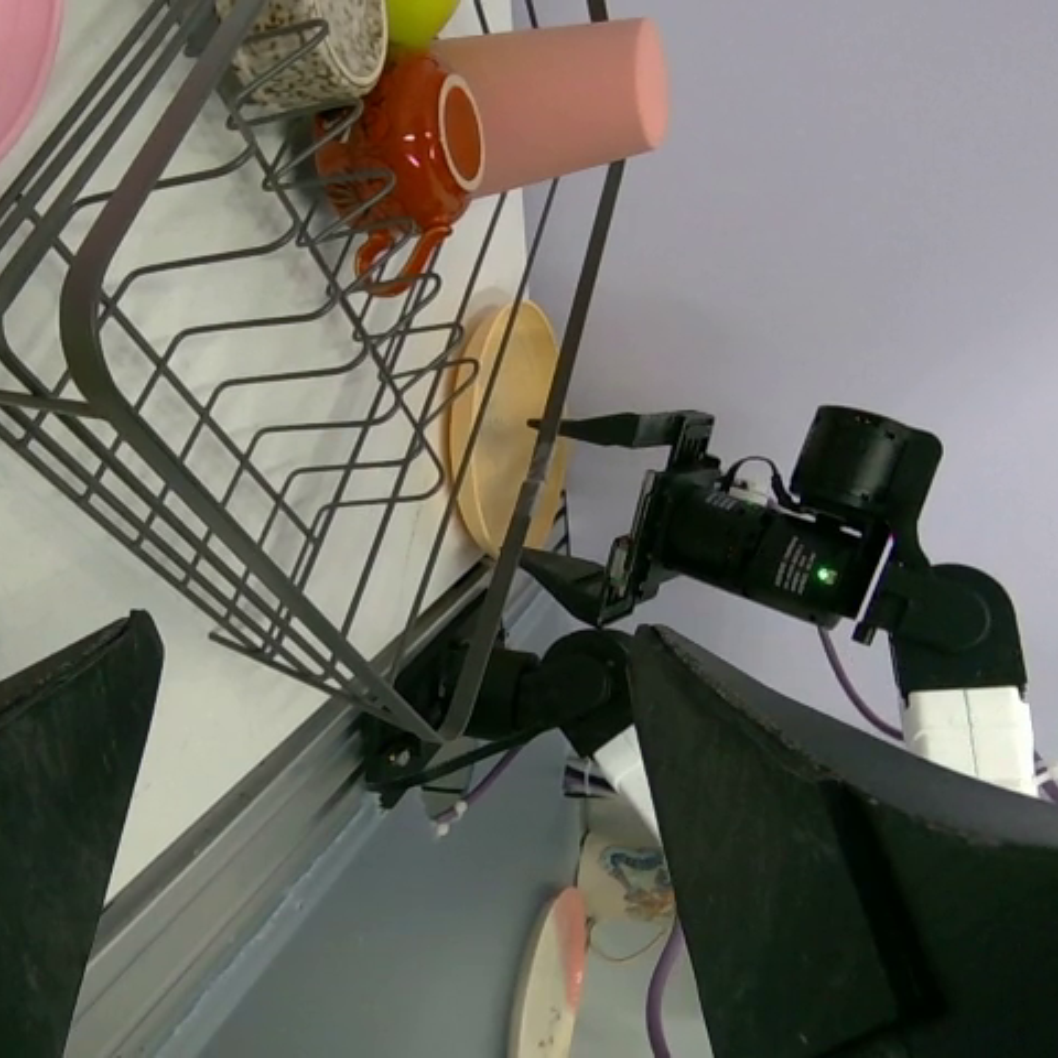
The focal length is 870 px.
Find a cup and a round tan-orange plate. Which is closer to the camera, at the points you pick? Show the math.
Cup: pixel (402, 170), depth ≈ 38.0 cm
Round tan-orange plate: pixel (501, 457), depth ≈ 67.6 cm
Depths: 38.0 < 67.6
Answer: cup
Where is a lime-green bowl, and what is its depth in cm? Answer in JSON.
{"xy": [413, 34], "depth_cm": 40.1}
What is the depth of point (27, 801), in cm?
10.2
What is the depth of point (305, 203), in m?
0.415
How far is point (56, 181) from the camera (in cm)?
29.8
